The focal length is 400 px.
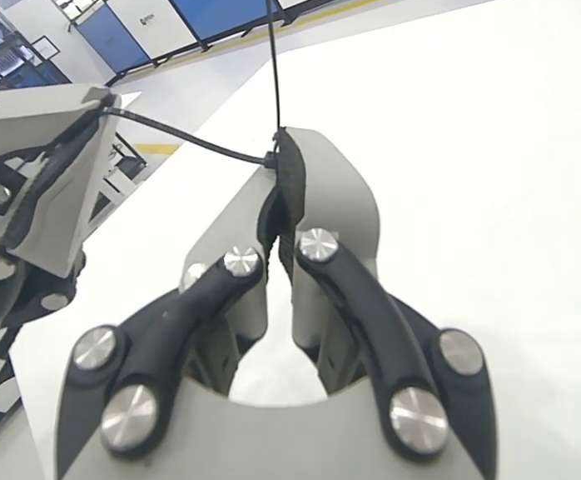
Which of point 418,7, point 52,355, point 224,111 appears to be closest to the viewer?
point 52,355

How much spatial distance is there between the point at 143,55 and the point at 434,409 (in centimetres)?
485.3

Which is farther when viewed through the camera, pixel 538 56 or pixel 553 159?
pixel 538 56

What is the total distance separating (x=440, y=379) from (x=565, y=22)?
1.213 ft

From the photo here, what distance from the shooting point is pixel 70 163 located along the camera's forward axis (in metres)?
0.098

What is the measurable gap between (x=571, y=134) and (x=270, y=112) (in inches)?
13.56

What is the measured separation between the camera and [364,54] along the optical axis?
1.471ft

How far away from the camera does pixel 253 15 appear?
9.421ft

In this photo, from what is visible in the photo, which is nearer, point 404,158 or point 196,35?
point 404,158

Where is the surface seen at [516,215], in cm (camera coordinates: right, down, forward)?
(13.6, -1.7, 22.5)

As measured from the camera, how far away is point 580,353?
17.6 cm

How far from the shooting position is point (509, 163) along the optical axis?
0.246m

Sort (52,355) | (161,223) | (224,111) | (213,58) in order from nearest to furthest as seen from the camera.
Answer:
(52,355)
(161,223)
(224,111)
(213,58)

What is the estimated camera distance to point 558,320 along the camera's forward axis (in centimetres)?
18.6

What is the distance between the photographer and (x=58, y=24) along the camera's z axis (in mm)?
3989

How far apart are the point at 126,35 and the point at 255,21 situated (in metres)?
1.906

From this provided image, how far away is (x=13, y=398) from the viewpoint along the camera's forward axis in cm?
146.4

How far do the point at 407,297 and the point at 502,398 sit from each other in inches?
2.61

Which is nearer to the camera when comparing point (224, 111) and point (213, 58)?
point (224, 111)

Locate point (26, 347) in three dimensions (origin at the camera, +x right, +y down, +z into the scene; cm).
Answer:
(-27.4, 10.6, 41.9)

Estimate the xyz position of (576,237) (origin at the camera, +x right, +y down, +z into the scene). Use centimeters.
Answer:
(15.1, -0.4, 20.1)

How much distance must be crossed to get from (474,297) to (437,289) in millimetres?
20

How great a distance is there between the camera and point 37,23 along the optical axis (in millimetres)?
3866
